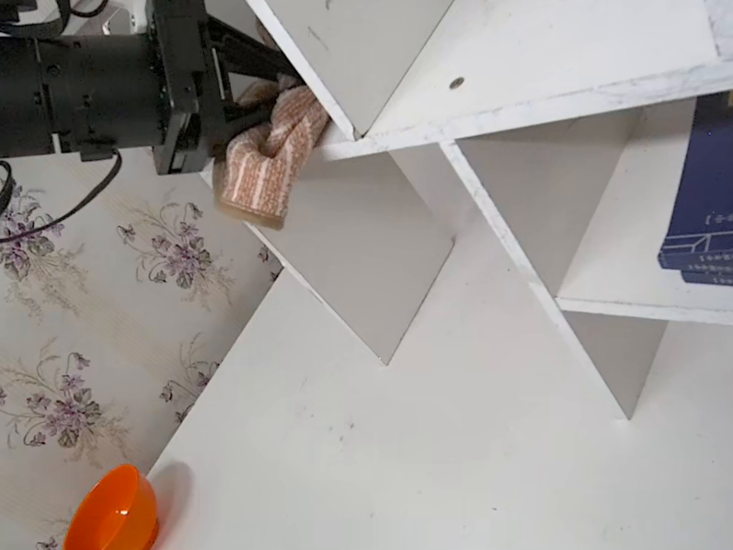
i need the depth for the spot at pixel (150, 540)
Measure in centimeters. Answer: approx. 65.0 centimeters
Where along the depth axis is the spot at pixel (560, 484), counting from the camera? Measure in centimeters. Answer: approx. 41.7 centimeters
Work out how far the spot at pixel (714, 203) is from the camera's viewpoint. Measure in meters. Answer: approx. 0.295 meters
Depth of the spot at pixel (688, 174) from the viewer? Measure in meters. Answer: approx. 0.314 meters
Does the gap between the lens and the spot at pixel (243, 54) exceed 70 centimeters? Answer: no
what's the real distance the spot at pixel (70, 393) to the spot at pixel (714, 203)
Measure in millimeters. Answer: approx. 698 millimeters
